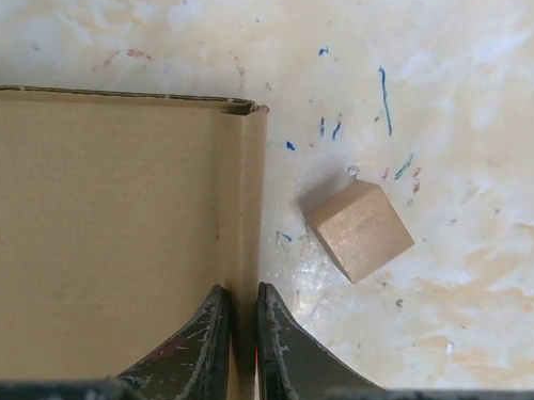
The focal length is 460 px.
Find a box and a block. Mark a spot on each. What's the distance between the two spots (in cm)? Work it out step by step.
Box: at (32, 217), depth: about 15.5 cm
Block: at (356, 224), depth: about 15.1 cm
Offset across the image: about 10.8 cm
Depth offset = 15.5 - 15.1 = 0.4 cm
Straight-line distance = sqrt(offset across the image^2 + depth offset^2) = sqrt(10.8^2 + 0.4^2) = 10.8 cm
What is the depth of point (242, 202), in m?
0.122
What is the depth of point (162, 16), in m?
0.159
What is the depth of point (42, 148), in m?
0.150
